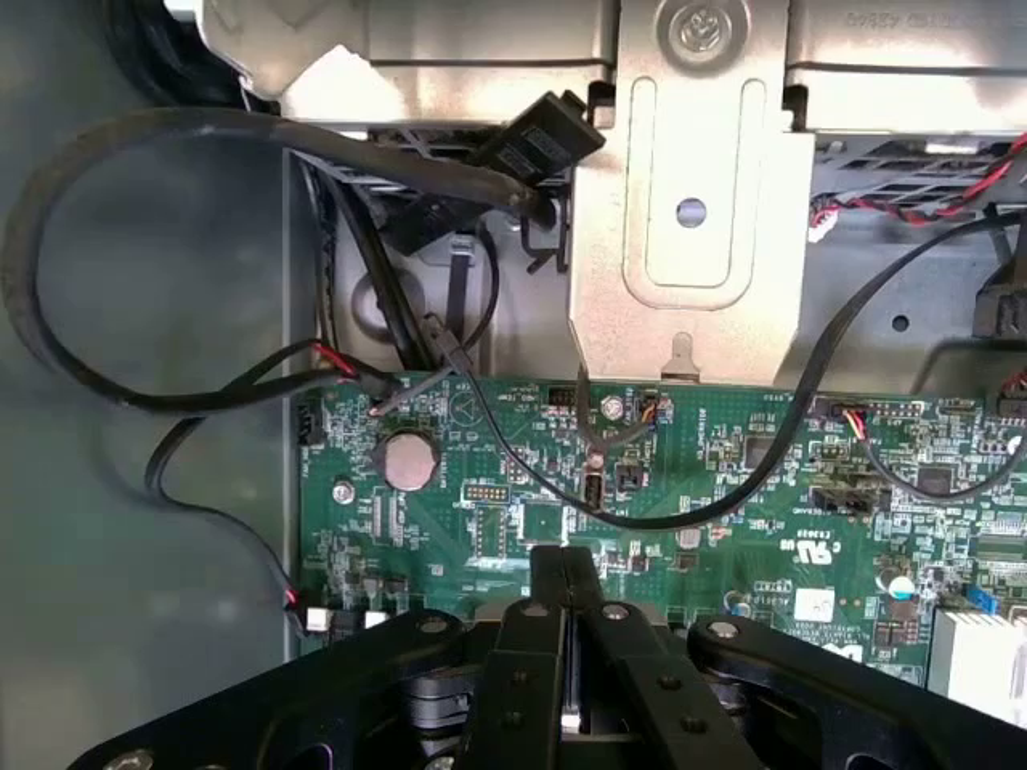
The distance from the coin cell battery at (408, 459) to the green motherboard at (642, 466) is 3 in.
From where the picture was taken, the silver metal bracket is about 5 in away.
